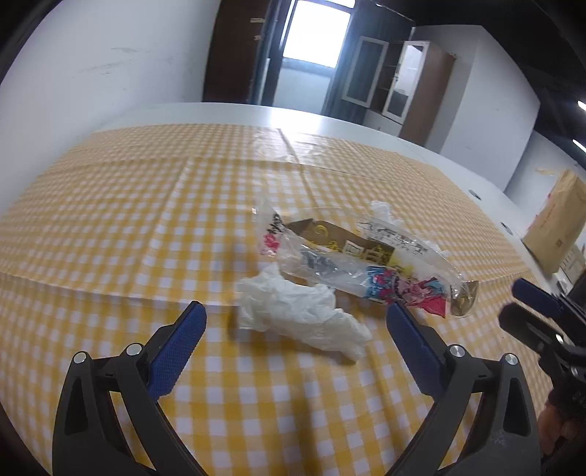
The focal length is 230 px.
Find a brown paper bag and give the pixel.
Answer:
(557, 223)

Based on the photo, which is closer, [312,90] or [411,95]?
[411,95]

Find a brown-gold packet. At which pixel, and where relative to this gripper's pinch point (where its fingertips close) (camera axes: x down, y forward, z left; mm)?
(330,238), offset (-39, 92, -34)

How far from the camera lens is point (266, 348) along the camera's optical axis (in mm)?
146

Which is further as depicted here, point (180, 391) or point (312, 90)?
point (312, 90)

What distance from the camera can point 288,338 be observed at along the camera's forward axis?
0.155 m

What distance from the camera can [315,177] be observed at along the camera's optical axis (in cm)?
36.4

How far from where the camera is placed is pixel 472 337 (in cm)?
18.0

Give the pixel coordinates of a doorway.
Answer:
(315, 37)

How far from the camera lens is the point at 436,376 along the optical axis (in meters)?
0.058

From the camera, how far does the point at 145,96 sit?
0.718m

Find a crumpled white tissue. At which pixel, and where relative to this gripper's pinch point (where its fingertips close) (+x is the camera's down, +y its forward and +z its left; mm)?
[297,311], offset (9, 8, -1)

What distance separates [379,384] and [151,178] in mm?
364

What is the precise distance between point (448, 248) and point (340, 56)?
329.4 cm

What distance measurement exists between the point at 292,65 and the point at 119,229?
11.621 ft

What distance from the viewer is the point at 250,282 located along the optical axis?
15.3cm

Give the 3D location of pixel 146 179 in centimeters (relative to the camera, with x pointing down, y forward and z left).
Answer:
(-9.2, 26.5, 21.8)

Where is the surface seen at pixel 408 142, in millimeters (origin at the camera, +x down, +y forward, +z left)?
(-503, 949, -569)

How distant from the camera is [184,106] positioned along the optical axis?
0.662 meters

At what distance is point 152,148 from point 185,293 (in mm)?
350

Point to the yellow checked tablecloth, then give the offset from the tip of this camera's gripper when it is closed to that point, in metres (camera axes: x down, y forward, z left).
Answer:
[110,220], offset (-0.061, 0.063, 0.215)

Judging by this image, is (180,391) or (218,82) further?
(218,82)
